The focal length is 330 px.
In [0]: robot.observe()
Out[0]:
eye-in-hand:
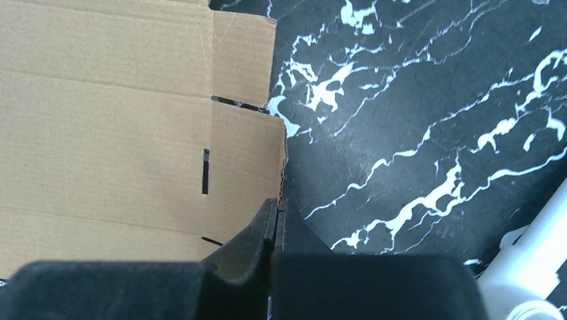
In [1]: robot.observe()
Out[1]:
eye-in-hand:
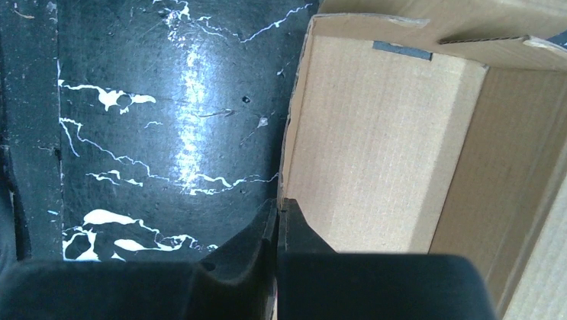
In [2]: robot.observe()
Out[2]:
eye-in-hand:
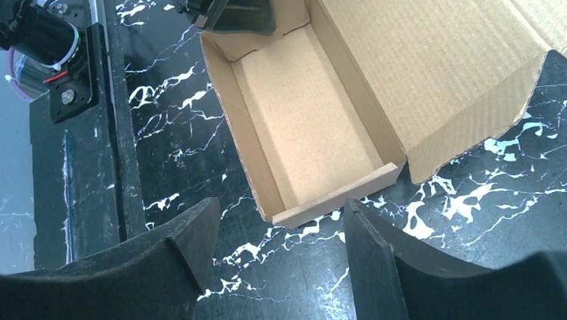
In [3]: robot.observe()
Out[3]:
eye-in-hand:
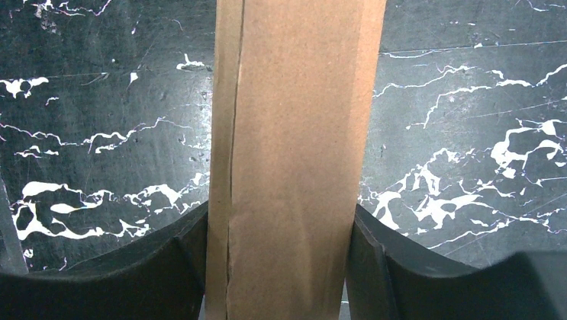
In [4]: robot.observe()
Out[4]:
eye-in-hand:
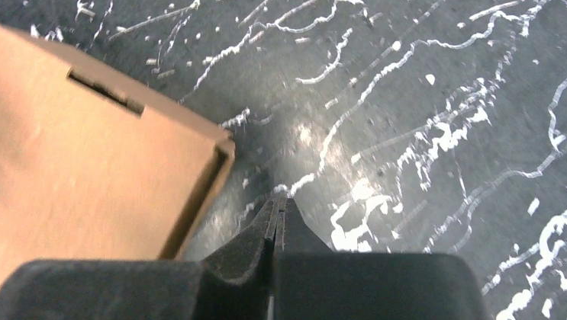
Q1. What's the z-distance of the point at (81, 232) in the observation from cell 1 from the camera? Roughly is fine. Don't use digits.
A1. One hundred eighty millimetres

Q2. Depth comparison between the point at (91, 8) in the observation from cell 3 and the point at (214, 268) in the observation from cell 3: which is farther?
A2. The point at (91, 8) in the observation from cell 3

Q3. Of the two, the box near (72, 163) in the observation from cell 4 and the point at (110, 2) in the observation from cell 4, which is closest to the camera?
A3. The box near (72, 163) in the observation from cell 4

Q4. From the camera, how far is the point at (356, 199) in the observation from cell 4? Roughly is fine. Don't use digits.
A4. One hundred eighty-nine millimetres

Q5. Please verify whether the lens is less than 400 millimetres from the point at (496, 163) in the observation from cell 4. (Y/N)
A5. Y

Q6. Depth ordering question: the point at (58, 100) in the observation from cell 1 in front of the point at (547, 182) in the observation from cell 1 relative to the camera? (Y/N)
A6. N

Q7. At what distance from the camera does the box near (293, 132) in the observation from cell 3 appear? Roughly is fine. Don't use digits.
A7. Ninety-four millimetres

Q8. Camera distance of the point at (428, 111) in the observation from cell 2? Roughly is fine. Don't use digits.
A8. One hundred ninety-six millimetres

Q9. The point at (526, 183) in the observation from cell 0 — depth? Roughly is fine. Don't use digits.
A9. Two hundred thirteen millimetres

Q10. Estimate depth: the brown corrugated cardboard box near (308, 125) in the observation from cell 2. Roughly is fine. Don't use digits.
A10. Two hundred ninety-three millimetres

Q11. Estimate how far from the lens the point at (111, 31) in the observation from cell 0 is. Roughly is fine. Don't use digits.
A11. Two hundred two millimetres

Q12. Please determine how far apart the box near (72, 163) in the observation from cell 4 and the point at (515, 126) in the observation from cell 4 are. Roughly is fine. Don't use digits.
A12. Two hundred twenty-six millimetres

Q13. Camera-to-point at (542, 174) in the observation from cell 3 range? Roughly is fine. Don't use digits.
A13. One hundred ninety-five millimetres

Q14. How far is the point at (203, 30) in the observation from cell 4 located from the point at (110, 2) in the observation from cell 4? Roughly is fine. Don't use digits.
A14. Forty-eight millimetres

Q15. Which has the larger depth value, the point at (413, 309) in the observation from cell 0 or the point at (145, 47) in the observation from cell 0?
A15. The point at (145, 47) in the observation from cell 0

